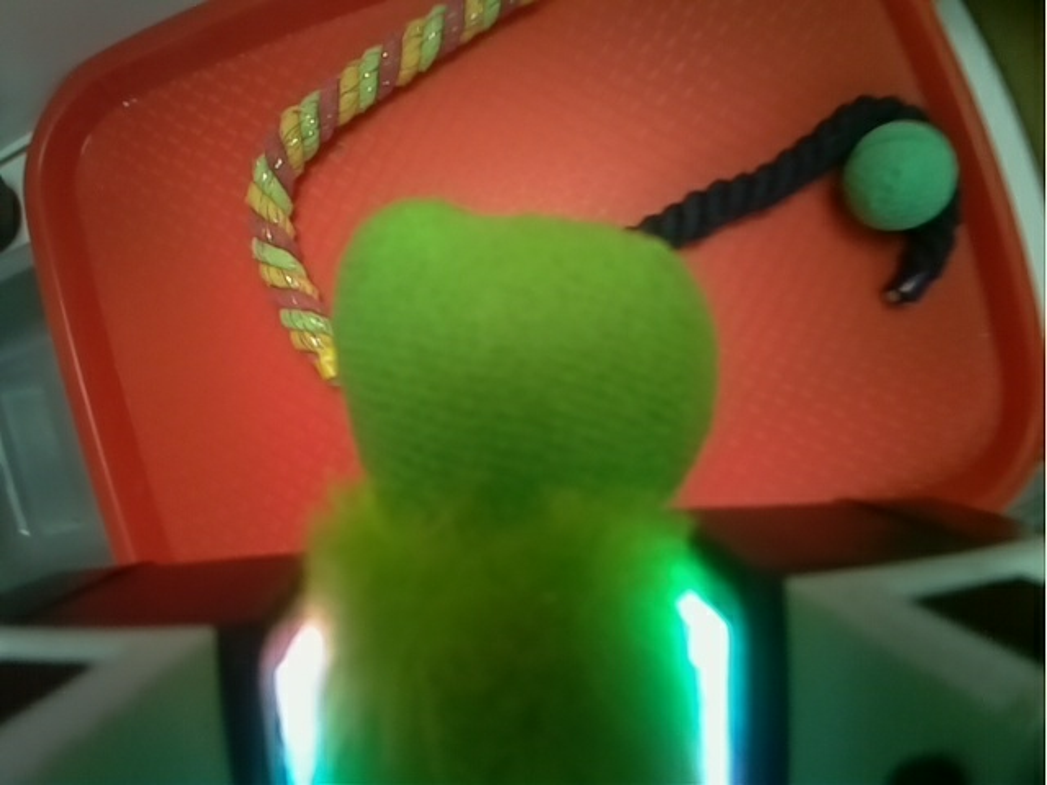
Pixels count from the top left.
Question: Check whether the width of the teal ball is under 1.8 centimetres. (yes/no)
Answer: no

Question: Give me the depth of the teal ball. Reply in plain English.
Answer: It's about 17.9 centimetres away.

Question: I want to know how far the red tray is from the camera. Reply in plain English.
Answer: Looks like 21.8 centimetres.

